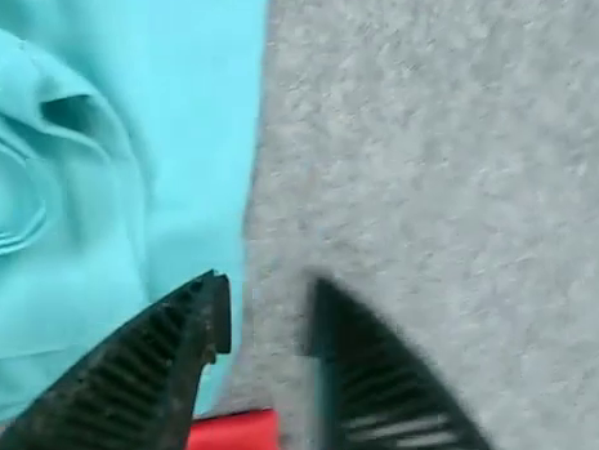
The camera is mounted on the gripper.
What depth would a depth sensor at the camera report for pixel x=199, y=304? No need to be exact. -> about 5 in
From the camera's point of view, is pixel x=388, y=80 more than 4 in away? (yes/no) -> yes
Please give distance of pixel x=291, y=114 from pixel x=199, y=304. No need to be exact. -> about 5 in
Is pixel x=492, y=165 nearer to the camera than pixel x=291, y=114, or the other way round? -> pixel x=291, y=114
